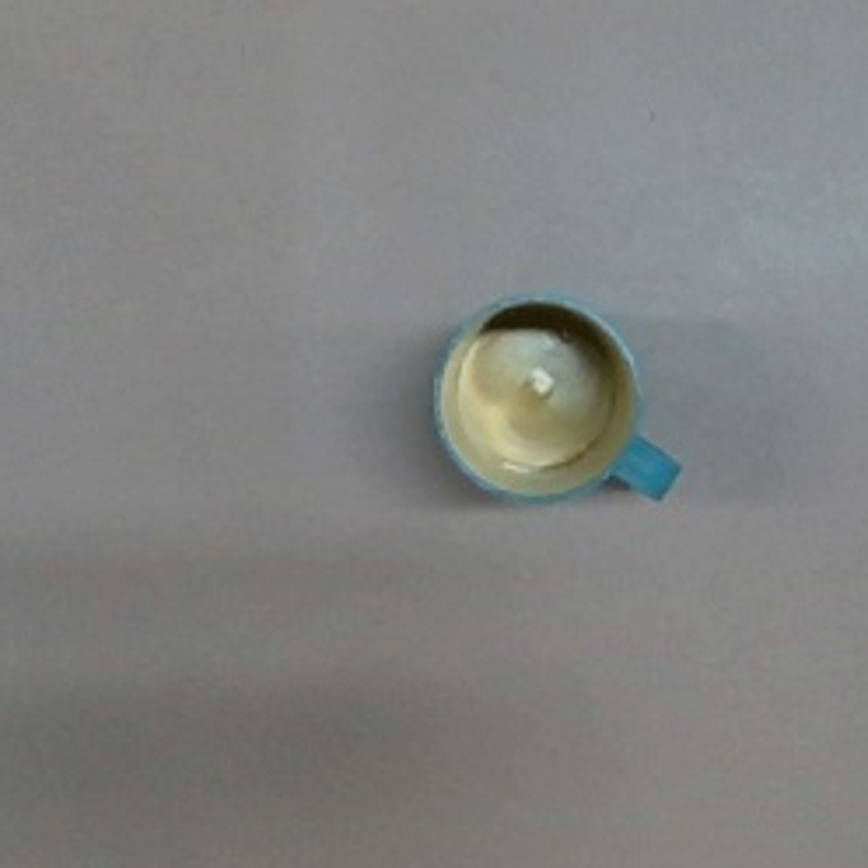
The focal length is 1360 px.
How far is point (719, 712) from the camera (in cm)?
62.6
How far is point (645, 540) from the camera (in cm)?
62.2
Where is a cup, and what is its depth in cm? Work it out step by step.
Position in the image: (540, 400)
Endpoints: (435, 402), (637, 395)
Size in pixels = √((637 - 435)² + (402 - 395)²) = 202 px
Actual size ≈ 8.8 cm
Distance from the camera = focal length · actual size / size in pixels = 1360 · 8.8 / 202 = 59.2 cm
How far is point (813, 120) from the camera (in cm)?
60.3
